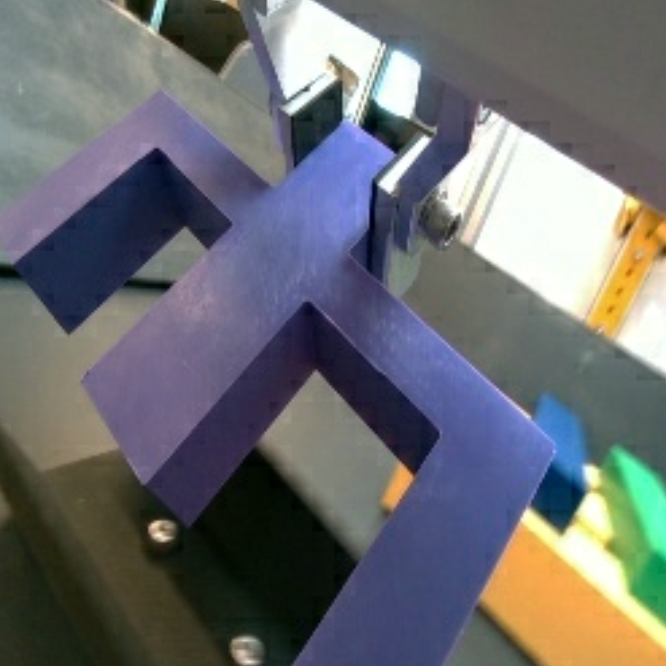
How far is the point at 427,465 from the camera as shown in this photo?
3.59 inches

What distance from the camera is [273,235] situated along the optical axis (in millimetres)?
121

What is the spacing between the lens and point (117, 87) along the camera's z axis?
0.370 meters

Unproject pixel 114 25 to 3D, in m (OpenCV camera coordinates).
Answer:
(-0.200, -0.211, 0.379)

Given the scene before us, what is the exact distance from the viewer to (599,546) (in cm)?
27.1

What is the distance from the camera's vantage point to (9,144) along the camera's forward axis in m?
0.281

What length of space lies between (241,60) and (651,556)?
95.2 cm

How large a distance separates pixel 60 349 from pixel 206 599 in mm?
156

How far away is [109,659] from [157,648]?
4.4 centimetres

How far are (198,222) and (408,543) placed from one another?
0.347 ft

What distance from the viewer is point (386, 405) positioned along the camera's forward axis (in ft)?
0.349

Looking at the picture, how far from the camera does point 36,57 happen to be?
12.19 inches

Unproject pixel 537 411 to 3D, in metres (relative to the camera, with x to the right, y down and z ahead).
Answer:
(0.172, 0.049, 0.354)

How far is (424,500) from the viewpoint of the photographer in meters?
0.088

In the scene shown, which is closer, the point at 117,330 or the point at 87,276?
the point at 87,276

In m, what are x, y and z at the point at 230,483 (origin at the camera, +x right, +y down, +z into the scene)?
(-0.045, 0.050, 0.185)

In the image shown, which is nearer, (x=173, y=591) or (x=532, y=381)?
(x=173, y=591)

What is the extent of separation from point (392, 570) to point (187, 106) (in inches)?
17.93

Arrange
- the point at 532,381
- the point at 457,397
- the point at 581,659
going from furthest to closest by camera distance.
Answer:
the point at 532,381 > the point at 581,659 > the point at 457,397

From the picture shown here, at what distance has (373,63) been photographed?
109.81 inches

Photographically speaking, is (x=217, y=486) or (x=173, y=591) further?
(x=173, y=591)

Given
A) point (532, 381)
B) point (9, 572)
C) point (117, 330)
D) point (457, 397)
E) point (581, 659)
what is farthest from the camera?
point (532, 381)

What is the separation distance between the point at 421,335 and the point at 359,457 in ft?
0.783
